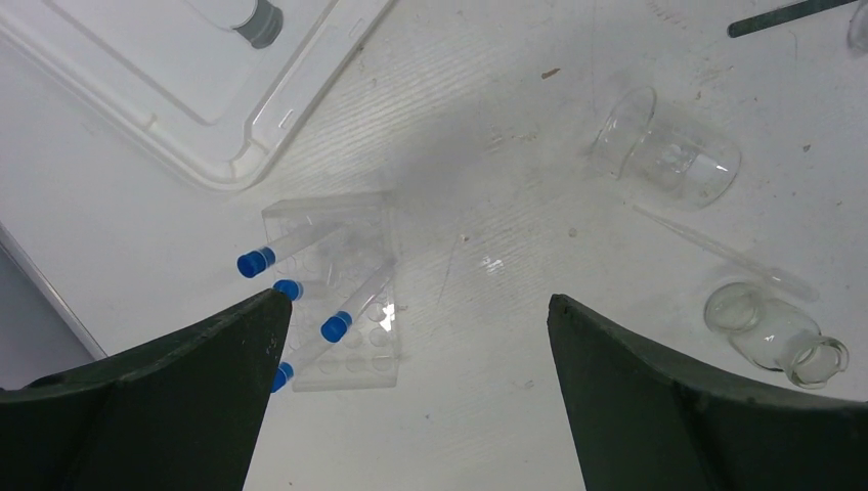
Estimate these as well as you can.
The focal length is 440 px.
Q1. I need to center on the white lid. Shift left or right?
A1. left

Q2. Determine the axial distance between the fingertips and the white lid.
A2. 7.0 inches

